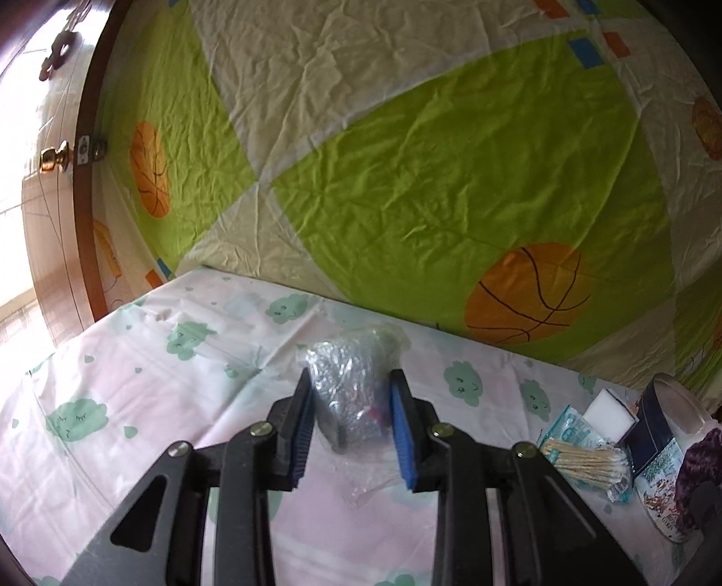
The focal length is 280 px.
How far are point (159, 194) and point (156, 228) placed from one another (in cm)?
7.2

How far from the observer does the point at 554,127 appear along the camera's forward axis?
0.179 meters

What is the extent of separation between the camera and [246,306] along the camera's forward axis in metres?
0.310

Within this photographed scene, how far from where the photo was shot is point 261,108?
237 millimetres

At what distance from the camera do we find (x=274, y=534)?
4.10 inches

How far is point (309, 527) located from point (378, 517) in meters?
0.042

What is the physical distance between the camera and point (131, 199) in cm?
36.8

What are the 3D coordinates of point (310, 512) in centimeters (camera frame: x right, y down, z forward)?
(-2.8, 12.6, 12.3)

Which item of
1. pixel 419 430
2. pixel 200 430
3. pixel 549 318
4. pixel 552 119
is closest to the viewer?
pixel 419 430

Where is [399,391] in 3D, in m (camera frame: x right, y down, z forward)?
(0.015, 0.037, 0.101)

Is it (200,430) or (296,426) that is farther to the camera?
(200,430)

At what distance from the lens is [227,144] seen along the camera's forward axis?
0.263 meters

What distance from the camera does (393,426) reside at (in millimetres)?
101

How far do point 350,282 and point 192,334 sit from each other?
0.596 feet

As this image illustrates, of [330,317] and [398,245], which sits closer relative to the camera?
[398,245]

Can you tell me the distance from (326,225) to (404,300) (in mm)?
119

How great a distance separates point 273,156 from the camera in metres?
0.259

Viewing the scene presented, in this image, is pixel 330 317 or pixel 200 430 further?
pixel 330 317

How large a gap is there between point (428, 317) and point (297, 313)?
0.497 feet

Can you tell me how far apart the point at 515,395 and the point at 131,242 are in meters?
0.684

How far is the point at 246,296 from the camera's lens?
331mm

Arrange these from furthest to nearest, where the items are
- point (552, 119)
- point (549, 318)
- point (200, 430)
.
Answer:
point (549, 318) → point (552, 119) → point (200, 430)

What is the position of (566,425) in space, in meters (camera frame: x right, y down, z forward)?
(0.191, 0.118, 0.183)
